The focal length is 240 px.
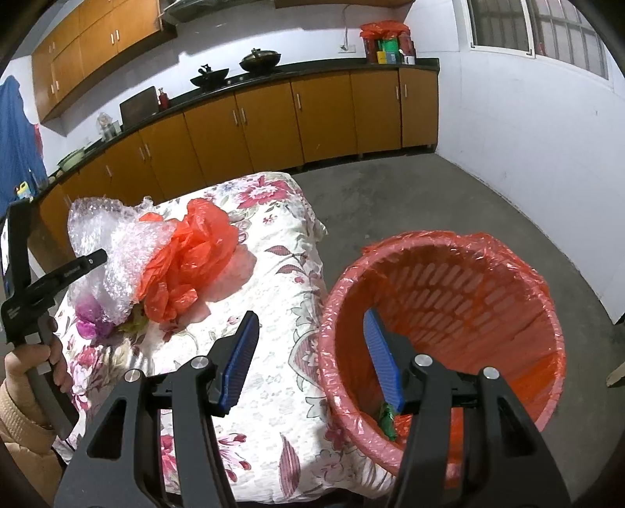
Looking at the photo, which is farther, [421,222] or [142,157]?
[142,157]

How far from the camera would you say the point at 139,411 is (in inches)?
1.79

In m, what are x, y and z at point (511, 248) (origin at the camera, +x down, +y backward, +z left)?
(-0.026, -0.879, -0.988)

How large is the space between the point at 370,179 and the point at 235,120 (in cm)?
101.7

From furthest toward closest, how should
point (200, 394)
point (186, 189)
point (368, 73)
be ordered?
1. point (186, 189)
2. point (368, 73)
3. point (200, 394)

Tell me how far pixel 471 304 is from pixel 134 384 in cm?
38.6

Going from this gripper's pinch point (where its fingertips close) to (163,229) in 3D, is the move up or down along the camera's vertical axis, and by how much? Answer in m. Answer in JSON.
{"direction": "up", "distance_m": 0.063}

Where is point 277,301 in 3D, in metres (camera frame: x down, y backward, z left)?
(0.051, -0.252, 0.036)

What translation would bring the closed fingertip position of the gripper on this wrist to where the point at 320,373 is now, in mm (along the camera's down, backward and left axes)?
(66, -59, -7)

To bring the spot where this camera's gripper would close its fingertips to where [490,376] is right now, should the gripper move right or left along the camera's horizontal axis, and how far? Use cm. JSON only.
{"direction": "right", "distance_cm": 6.1}

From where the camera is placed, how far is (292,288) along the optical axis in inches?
10.50

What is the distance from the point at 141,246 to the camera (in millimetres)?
215

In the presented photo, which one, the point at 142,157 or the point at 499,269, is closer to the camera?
the point at 499,269

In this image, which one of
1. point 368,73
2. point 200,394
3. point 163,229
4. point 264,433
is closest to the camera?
point 200,394

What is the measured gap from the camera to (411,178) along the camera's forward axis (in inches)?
58.70

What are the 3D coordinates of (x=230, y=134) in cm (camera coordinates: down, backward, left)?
(-83.3, -146.6, 56.5)

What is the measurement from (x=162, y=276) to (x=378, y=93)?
5.978 ft

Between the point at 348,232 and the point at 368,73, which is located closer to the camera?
the point at 348,232

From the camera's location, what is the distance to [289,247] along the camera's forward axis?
32.4 centimetres

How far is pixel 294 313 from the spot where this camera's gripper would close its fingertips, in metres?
0.114

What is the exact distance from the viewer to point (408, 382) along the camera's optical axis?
0.219 feet

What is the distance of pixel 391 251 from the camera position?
0.938 feet

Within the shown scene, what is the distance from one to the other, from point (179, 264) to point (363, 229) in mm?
1011

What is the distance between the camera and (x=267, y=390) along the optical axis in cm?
17.8

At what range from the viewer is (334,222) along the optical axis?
1.242 meters

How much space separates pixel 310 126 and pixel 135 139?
52.40 inches

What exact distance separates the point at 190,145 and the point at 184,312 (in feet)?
5.325
